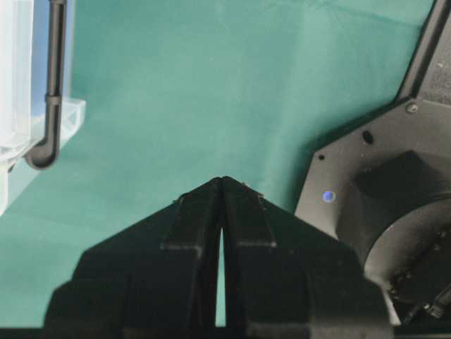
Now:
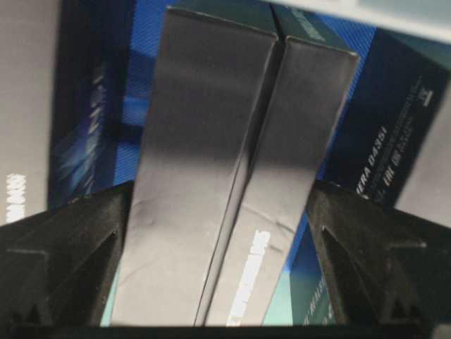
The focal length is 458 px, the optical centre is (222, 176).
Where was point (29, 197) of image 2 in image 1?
out of view
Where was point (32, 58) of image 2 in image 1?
out of view
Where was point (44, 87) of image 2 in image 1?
out of view
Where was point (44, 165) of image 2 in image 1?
out of view
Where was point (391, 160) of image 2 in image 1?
out of view
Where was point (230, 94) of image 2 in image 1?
out of view
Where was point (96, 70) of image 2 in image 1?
out of view
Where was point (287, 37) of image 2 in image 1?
out of view
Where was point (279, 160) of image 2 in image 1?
out of view
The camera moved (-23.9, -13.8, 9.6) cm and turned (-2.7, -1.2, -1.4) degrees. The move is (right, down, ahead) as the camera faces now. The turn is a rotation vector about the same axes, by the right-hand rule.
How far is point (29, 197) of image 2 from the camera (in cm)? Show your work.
Match in image 1: out of view, so can't triangulate
Depth by eye ≈ 15.1 cm
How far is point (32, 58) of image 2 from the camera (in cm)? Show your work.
Match in image 1: out of view, so can't triangulate
Depth by eye ≈ 13.2 cm
